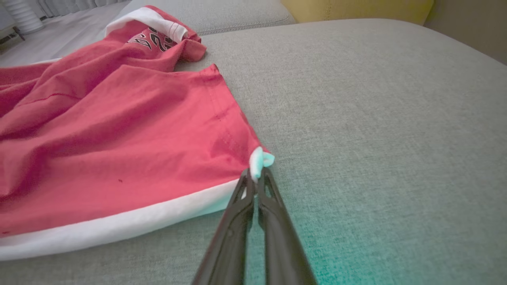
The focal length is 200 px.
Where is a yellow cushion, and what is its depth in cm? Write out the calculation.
Pixel: (309, 10)
Edge pixels: (290, 12), (428, 12)
Apparent size = 428 - 290 = 138 px
Actual size ≈ 34.0 cm
Depth = focal length * actual size / apparent size = 200 * 34.0 / 138 = 49.3 cm
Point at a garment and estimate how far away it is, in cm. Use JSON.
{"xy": [129, 143], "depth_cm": 14.1}
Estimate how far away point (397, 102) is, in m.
0.166
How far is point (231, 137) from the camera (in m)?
0.129
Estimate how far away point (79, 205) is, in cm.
11.5
